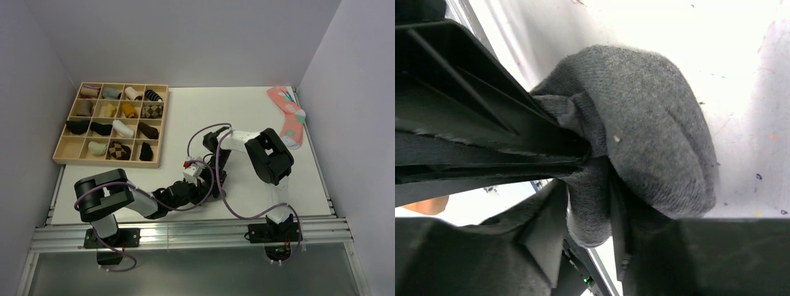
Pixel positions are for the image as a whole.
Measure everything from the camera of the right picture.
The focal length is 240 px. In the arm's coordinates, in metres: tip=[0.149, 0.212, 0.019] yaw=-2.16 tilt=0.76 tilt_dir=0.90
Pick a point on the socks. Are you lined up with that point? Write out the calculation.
Socks: at (660, 136)
Going straight down, the gripper lands at: (603, 164)
Offset right in the picture ≈ 0.039 m
Offset up in the picture ≈ 0.060 m
Picture right, in the arm's axes = (cos(yaw), sin(yaw)) = (cos(-2.16), sin(-2.16)) = (-0.556, -0.831)
Picture up, in the arm's axes = (-sin(yaw), cos(yaw)) = (0.831, -0.556)
Move = offset right × picture right + offset up × picture up = 0.039 × (-0.556, -0.831) + 0.060 × (0.831, -0.556) = (0.028, -0.066) m
New position = tip + move = (0.149, 0.212) + (0.028, -0.066) = (0.177, 0.146) m
Distance to move = √(0.028² + (-0.066)²) = 0.072 m
Lined up (within 0.02 m)? 0.072 ≥ 0.02, so no
